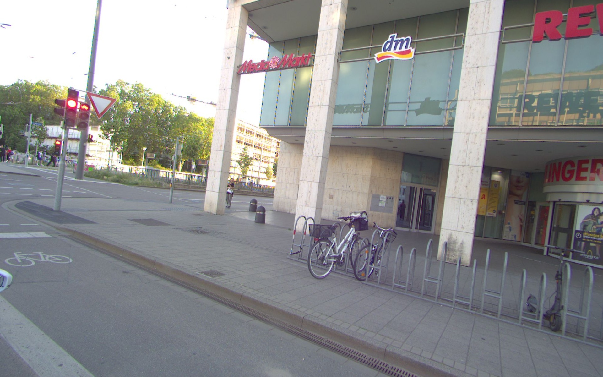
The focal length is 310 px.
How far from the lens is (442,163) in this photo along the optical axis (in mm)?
17404

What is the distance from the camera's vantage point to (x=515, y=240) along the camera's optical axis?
18.3m

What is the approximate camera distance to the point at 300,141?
17745 millimetres

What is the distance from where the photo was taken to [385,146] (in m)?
15.9

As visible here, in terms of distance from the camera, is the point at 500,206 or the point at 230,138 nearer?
the point at 230,138

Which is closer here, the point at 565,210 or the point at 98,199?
the point at 98,199

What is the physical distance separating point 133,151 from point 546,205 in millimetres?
82498

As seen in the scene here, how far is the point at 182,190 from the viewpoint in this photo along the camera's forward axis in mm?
28800

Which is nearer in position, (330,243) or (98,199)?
(330,243)

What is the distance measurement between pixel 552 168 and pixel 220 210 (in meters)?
15.0

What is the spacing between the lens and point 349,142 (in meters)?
16.2

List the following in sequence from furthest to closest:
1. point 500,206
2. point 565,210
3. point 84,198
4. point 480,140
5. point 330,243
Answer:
point 500,206 → point 565,210 → point 84,198 → point 480,140 → point 330,243

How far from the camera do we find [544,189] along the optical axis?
1455 centimetres

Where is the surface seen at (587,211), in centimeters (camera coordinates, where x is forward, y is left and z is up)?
(1232, -1130, -55)

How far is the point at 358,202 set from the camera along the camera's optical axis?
17018 mm

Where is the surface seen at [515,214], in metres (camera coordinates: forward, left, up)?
(18.24, -12.53, -0.97)

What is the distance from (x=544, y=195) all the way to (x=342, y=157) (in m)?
11.5

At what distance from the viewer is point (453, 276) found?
7.48m

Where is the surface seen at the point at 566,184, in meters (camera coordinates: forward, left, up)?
(12.74, -10.84, 0.49)

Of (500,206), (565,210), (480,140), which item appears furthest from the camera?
(500,206)

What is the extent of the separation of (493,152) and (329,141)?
7.86 meters

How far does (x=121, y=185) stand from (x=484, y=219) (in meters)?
26.3

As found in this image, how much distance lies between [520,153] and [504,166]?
4060 mm
